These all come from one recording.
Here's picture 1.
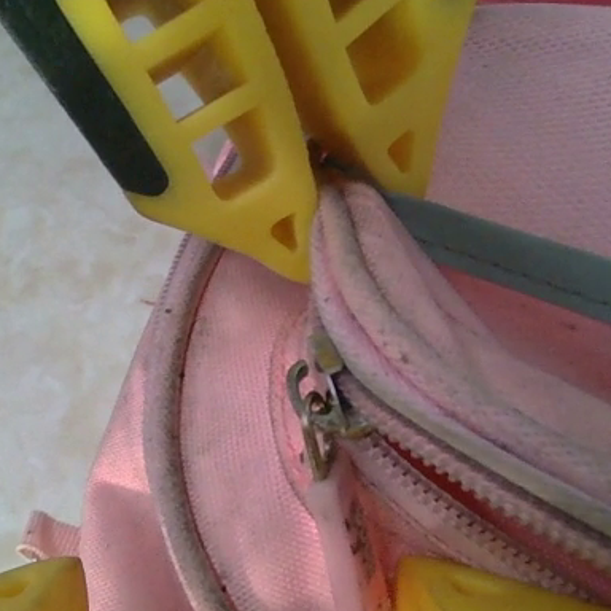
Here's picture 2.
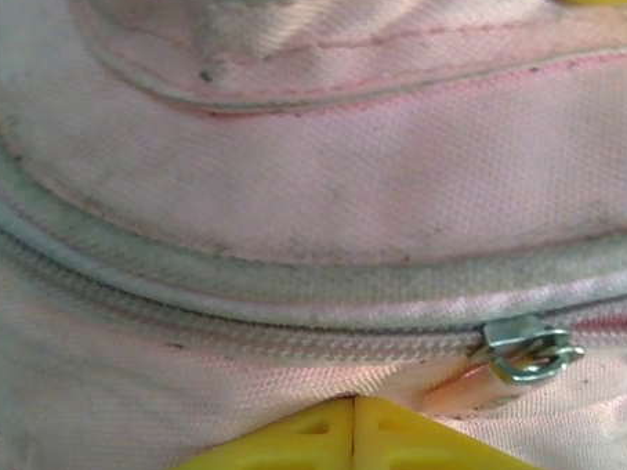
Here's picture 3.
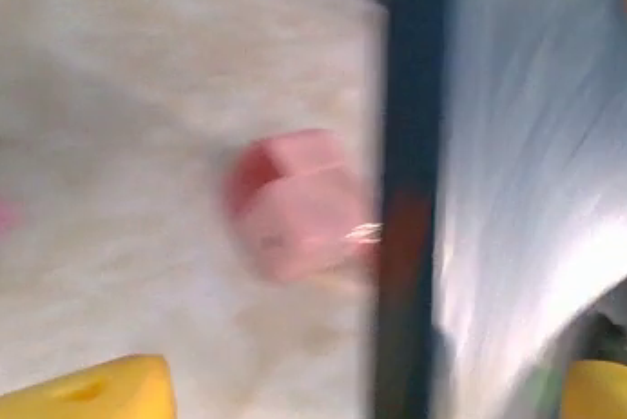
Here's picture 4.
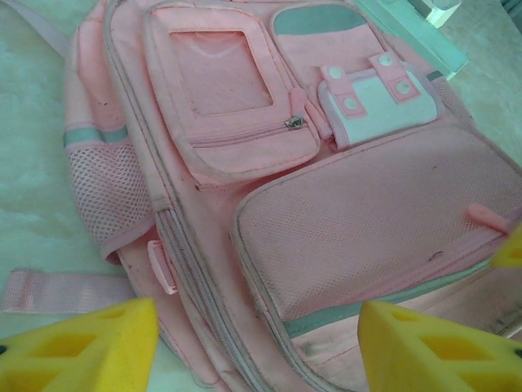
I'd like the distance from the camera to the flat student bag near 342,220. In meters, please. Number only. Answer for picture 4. 0.21
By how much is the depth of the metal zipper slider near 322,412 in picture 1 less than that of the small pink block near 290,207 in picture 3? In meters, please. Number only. 0.32
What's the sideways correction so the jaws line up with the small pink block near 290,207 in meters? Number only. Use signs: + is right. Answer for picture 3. -0.04
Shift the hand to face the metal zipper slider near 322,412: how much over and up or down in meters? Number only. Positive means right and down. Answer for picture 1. (+0.01, -0.03)
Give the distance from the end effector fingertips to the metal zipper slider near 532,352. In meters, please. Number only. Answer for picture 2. 0.04
